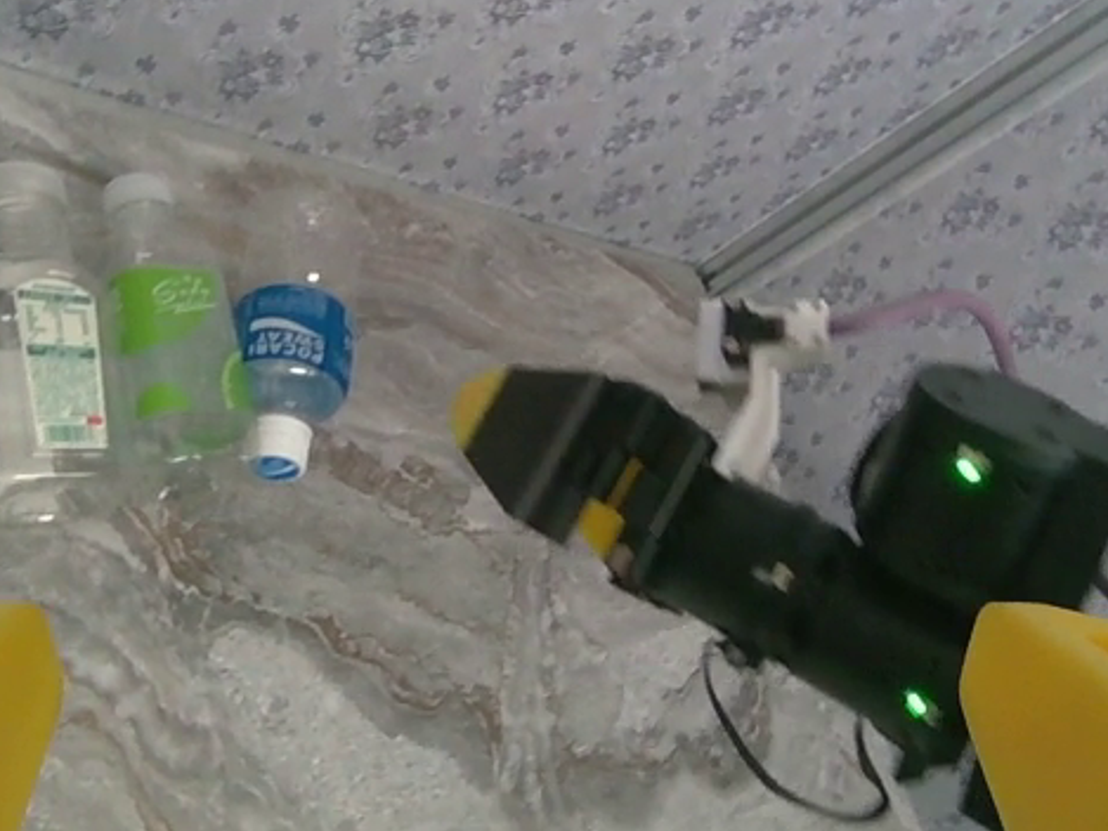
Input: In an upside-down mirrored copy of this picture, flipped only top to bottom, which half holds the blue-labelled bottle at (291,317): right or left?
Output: left
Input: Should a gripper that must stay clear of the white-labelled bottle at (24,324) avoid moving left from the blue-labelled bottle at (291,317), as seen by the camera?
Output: yes
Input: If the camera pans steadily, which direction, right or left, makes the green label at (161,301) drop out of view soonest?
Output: right
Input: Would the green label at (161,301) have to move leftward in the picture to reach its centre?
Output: no
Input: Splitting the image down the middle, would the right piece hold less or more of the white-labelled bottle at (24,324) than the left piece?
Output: less
